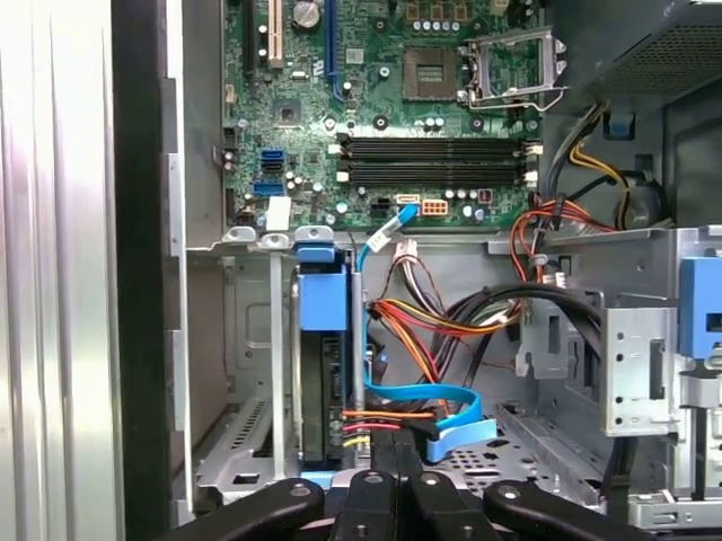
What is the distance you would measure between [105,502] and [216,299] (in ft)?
0.668

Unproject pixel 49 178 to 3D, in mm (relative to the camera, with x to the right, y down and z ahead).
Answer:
(-254, -80, 359)

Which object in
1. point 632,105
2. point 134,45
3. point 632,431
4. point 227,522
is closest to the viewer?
point 227,522

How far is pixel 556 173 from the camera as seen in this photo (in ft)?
1.142

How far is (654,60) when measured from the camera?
27.1 cm

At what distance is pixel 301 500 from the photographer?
101mm

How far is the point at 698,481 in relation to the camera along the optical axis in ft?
0.708

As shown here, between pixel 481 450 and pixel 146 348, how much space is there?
22.1cm

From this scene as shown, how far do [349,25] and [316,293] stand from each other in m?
0.249

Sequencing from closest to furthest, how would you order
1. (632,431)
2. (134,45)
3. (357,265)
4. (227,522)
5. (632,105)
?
(227,522) → (134,45) → (632,431) → (357,265) → (632,105)

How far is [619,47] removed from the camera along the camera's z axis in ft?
0.868

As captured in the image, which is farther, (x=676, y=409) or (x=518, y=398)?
(x=518, y=398)

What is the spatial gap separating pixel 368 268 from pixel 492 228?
0.107 meters

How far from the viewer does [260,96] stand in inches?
13.63

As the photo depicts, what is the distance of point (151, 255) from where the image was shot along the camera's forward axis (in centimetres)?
18.9

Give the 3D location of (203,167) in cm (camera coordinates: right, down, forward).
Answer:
(-10.8, -7.5, 30.4)

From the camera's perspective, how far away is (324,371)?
8.44 inches

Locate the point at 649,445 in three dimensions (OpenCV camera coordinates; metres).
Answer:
(0.150, 0.088, 0.230)

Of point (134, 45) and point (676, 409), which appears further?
point (676, 409)

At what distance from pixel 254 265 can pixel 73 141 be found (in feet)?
0.586

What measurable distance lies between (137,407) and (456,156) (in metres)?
0.277

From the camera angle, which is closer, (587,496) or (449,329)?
(587,496)

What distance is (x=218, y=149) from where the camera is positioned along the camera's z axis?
0.337 m
